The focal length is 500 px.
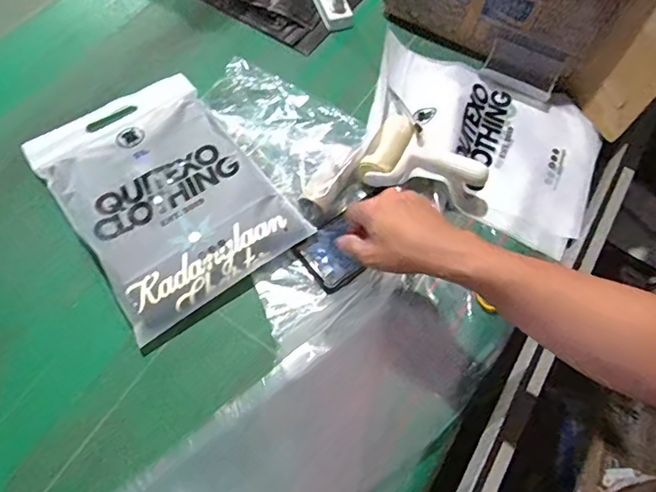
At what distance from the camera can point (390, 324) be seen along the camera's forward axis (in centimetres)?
59.5

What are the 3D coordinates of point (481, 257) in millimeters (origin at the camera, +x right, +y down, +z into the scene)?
(139, 10, 449)

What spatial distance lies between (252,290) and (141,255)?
13.9 cm

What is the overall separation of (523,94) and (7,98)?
79.1 cm

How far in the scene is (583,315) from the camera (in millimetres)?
426

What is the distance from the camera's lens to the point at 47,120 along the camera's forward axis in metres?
0.736

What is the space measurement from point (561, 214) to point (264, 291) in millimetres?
412

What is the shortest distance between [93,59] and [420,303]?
25.22 inches

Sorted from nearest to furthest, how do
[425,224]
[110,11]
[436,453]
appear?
[425,224]
[436,453]
[110,11]

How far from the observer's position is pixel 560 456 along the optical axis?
143.6cm

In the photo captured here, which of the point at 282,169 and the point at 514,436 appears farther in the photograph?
the point at 282,169

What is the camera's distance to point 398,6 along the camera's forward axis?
81.6 centimetres

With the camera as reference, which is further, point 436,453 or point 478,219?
point 478,219

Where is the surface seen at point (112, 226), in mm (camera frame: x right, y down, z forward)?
(-265, -24, 612)

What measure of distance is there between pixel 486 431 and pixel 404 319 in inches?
6.06

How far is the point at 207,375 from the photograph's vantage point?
57.7 centimetres

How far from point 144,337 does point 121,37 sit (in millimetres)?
532

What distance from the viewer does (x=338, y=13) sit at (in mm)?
816

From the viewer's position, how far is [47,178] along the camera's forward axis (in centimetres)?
66.0

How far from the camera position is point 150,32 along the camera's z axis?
2.695 feet

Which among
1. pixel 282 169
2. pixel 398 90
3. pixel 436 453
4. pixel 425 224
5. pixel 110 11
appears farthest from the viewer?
pixel 110 11

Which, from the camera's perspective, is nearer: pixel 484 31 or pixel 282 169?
pixel 282 169

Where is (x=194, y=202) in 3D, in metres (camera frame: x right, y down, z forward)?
(-0.171, -0.055, 0.637)
